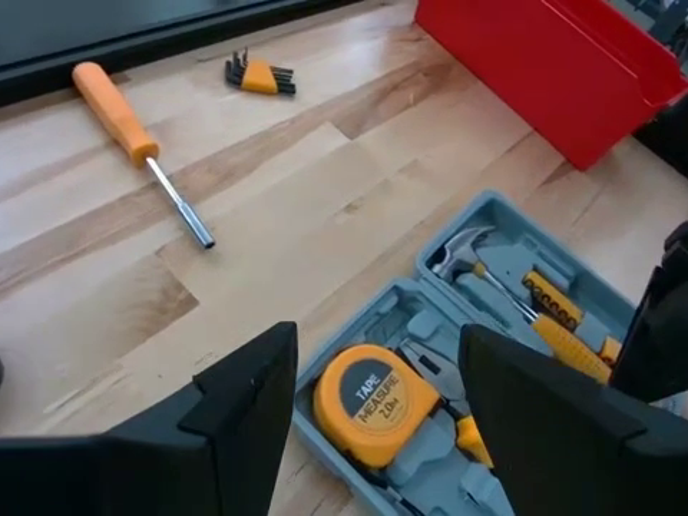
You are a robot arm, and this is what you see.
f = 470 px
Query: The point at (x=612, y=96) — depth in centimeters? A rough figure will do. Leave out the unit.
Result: 42
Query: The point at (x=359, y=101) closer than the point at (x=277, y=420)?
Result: no
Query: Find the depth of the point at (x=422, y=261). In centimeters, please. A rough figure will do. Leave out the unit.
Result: 32
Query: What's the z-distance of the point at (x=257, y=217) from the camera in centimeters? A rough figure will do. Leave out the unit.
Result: 33
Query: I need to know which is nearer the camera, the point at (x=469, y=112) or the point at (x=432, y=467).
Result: point at (x=432, y=467)
